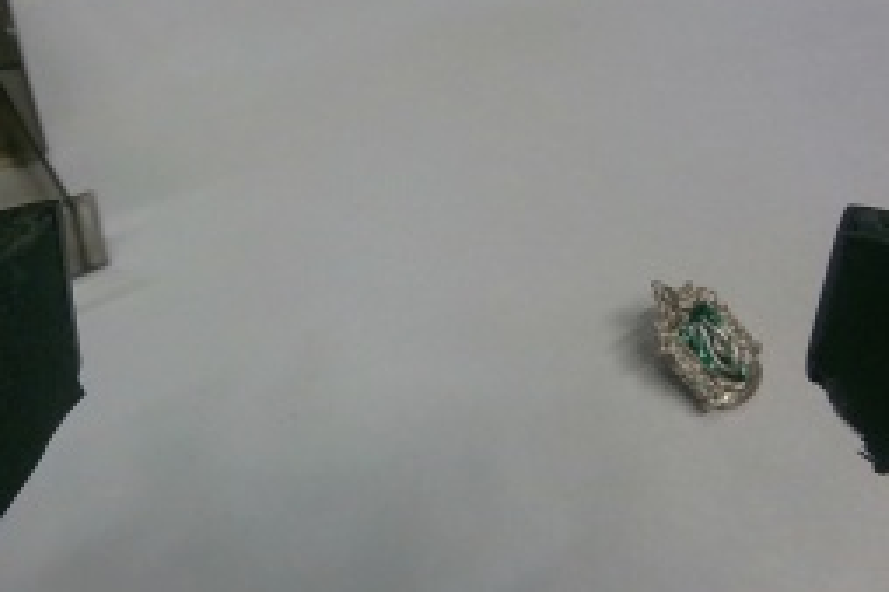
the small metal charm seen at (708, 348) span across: 3.6cm
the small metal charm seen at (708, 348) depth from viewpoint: 21.0cm
